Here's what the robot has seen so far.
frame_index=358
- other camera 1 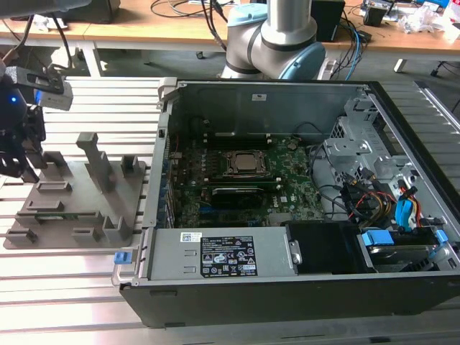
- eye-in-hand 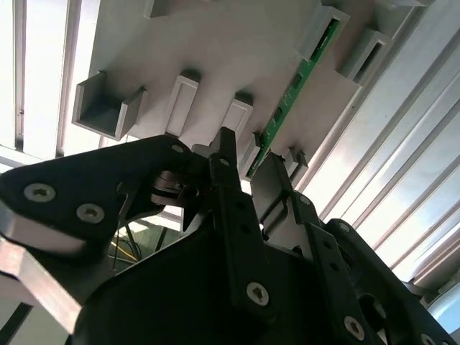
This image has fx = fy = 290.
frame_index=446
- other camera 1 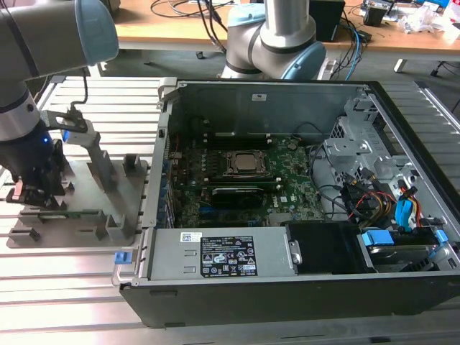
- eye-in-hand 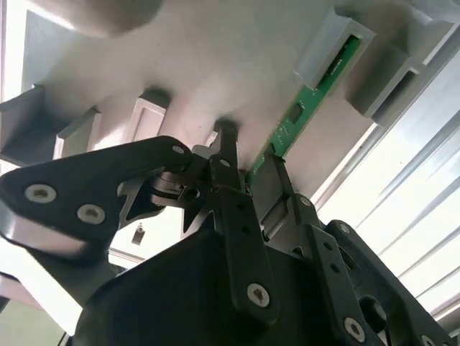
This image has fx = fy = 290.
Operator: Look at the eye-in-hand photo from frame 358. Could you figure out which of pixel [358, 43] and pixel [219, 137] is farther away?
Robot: pixel [358, 43]
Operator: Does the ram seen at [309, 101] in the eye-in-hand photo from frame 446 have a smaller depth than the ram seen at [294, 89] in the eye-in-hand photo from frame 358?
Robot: Yep.
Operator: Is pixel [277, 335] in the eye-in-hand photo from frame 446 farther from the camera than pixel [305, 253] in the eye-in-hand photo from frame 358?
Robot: Nope.
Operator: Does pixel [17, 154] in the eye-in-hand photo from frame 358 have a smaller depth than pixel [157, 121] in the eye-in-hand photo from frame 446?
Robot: Nope.
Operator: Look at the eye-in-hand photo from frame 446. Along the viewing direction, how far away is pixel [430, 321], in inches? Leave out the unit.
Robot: 3
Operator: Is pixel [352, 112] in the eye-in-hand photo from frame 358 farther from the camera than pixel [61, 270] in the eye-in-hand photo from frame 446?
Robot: Yep.
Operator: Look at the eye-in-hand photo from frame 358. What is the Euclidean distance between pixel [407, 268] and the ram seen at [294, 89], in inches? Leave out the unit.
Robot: 11
